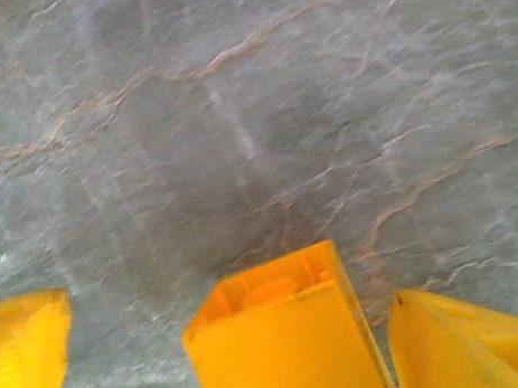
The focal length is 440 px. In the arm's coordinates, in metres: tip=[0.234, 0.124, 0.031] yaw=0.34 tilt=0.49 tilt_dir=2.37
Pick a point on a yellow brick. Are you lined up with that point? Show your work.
Yellow brick: pixel (286, 346)
Going straight down, the gripper lands at: (231, 310)
Gap right in the picture: about 0.013 m
Gap up in the picture: about -0.002 m
Picture right, in the arm's axes = (cos(yaw), sin(yaw)) = (cos(0.34), sin(0.34)) = (0.943, 0.333)
Picture up, in the arm's axes = (-sin(yaw), cos(yaw)) = (-0.333, 0.943)
Move = gap right * picture right + gap up * picture up = 0.013 * (0.943, 0.333) + (-0.002) * (-0.333, 0.943) = (0.013, 0.002) m
Goal = tip + move = (0.234, 0.124) + (0.013, 0.002) = (0.247, 0.126) m
Length of the move = sqrt(0.013^2 + 0.002^2) = 0.013 m
Lined up (within 0.02 m)? 0.013 < 0.02, so yes
